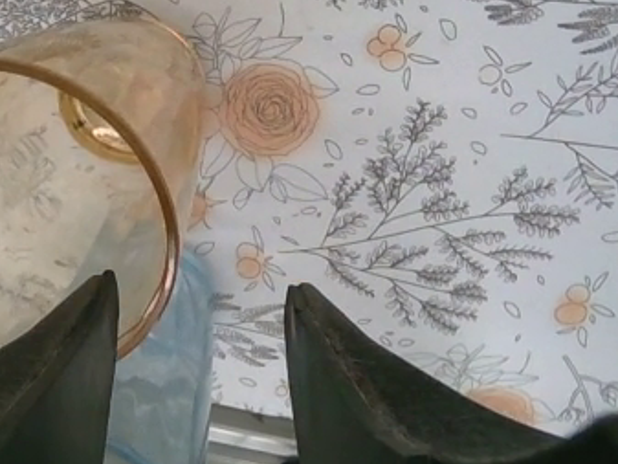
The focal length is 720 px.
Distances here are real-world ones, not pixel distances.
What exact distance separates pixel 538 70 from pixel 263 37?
10.4 cm

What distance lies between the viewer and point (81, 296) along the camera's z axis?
0.417 feet

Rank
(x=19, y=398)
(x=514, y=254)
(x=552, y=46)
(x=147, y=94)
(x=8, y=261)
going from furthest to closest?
(x=514, y=254), (x=552, y=46), (x=8, y=261), (x=147, y=94), (x=19, y=398)

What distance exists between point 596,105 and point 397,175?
79 mm

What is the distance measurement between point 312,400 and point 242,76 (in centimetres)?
19.5

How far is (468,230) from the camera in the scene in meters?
0.311

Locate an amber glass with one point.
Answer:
(13,197)

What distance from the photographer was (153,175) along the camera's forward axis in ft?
0.499

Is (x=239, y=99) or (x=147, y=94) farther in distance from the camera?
(x=239, y=99)

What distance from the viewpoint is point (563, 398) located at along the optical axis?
0.347 m

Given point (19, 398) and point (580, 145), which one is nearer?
point (19, 398)

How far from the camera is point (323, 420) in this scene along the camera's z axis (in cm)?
10.1

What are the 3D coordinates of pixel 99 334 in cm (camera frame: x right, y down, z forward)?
(-3.5, 1.7, 11.9)

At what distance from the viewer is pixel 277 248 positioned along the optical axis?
12.42 inches

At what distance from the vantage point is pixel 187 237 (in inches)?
12.34

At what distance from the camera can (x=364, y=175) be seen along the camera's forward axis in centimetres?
30.1

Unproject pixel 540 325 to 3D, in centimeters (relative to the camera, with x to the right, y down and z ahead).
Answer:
(9.9, 4.0, 33.1)

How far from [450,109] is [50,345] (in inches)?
8.65
